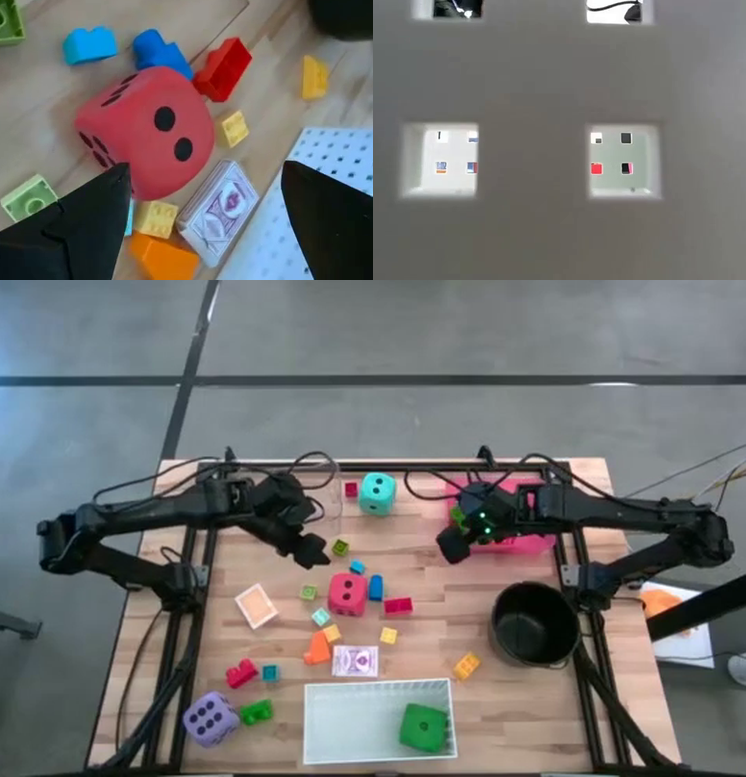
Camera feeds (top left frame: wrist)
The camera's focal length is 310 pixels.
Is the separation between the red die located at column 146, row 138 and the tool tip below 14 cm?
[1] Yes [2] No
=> 1
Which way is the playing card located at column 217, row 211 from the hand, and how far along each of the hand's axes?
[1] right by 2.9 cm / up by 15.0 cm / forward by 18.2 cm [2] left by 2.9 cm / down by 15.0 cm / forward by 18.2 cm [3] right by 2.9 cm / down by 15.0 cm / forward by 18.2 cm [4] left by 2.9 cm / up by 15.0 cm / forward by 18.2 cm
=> 3
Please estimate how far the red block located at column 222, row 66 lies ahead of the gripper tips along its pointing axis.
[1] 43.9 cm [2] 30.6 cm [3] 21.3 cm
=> 3
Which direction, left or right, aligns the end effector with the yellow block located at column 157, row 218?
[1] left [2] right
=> 1
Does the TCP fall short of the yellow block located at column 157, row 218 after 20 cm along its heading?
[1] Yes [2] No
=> 2
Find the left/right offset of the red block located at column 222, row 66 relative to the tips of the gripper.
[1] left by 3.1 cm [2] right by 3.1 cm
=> 2
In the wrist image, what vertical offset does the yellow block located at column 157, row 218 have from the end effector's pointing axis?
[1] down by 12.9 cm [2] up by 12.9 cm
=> 1
